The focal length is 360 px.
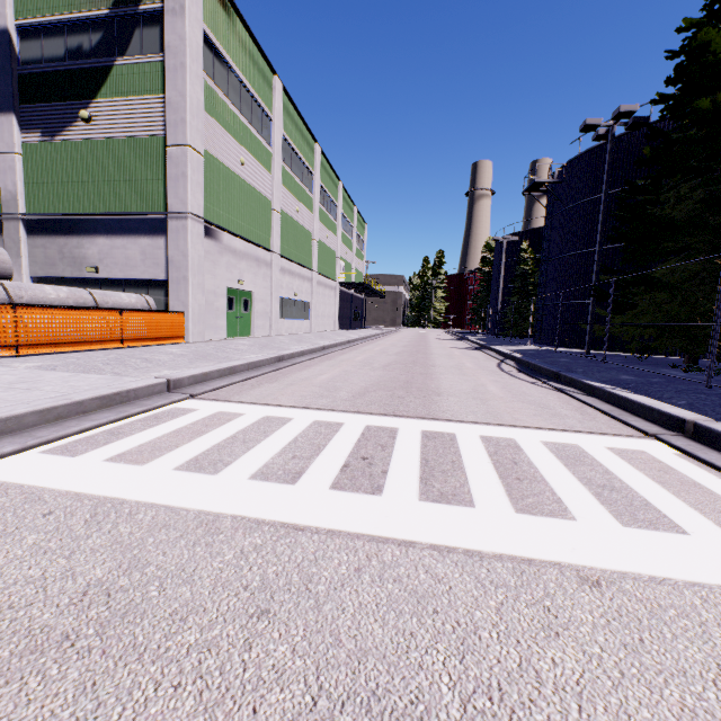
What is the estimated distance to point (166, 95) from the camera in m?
13.7

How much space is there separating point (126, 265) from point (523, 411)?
16135 millimetres

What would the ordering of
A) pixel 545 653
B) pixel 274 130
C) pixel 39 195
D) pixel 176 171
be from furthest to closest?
pixel 274 130 → pixel 39 195 → pixel 176 171 → pixel 545 653

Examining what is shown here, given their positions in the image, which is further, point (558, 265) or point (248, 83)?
point (558, 265)

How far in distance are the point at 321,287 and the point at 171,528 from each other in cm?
3165

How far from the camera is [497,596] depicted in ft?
5.95

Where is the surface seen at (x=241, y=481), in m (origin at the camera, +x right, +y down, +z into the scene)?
(-0.97, 0.99, 2.94)

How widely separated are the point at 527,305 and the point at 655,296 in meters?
25.2

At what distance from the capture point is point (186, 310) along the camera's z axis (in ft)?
47.6

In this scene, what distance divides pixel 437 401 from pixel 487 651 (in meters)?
4.86

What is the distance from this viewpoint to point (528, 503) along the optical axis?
2789mm

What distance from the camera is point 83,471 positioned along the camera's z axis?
301cm

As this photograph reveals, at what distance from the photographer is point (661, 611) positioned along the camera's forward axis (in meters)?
1.76

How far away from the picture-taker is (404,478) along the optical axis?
3139 millimetres

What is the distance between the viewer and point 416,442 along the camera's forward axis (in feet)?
13.4

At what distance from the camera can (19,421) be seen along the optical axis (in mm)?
3666

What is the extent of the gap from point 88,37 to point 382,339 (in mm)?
20660

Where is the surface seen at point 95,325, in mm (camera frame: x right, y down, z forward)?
(-7704, -1031, 10469)

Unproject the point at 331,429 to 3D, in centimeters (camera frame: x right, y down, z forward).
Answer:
(-35, 85, 442)

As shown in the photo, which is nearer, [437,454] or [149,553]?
[149,553]

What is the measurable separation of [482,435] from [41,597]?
4.09m

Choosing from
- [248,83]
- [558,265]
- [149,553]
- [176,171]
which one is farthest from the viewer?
[558,265]

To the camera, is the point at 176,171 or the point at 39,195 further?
the point at 39,195
